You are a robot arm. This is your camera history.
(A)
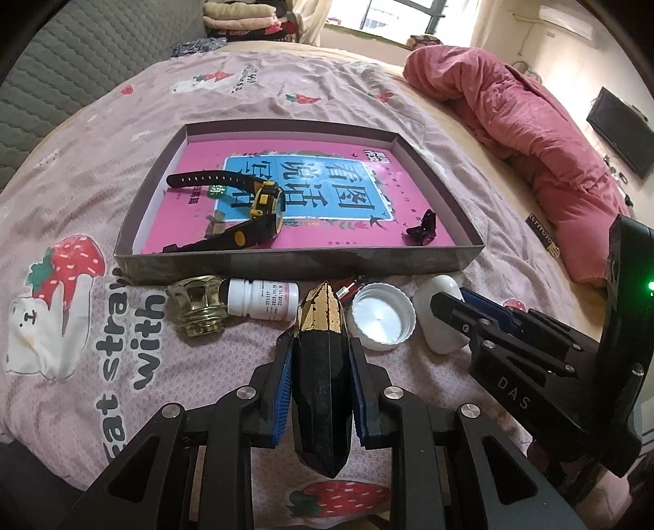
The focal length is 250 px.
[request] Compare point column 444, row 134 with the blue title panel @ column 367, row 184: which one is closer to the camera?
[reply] The blue title panel @ column 367, row 184
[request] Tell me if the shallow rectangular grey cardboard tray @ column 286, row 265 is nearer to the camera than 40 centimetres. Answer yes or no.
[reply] Yes
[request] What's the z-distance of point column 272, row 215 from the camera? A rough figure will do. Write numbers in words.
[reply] Seventeen centimetres
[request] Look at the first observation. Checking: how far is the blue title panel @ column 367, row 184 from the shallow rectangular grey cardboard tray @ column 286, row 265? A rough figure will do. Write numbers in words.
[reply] Sixteen centimetres
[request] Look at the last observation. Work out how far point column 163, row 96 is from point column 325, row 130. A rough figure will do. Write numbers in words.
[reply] Forty centimetres
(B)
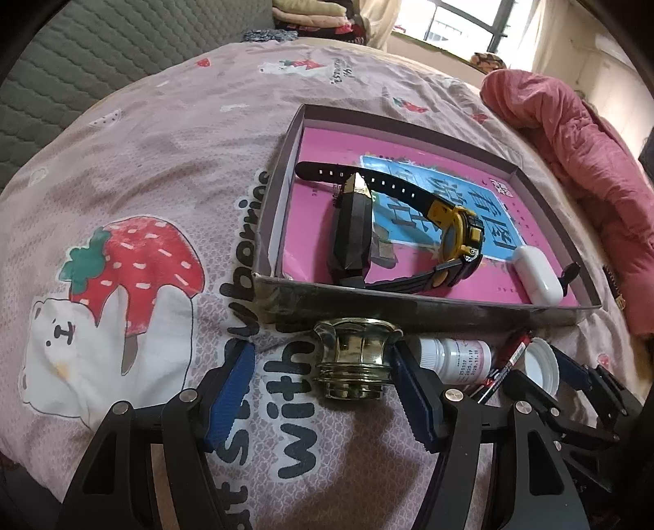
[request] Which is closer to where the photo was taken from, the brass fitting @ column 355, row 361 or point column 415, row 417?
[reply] Point column 415, row 417
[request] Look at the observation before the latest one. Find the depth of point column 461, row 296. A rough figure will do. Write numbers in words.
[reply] Seventeen centimetres
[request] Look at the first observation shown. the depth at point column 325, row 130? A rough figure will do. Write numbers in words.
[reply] Thirty centimetres
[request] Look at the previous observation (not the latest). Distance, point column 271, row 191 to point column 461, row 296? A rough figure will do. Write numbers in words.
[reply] Sixteen centimetres
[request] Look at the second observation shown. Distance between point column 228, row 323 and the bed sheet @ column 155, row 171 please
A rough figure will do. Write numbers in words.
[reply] Fifteen centimetres
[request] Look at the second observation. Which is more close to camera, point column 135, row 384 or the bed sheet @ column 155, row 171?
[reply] Point column 135, row 384
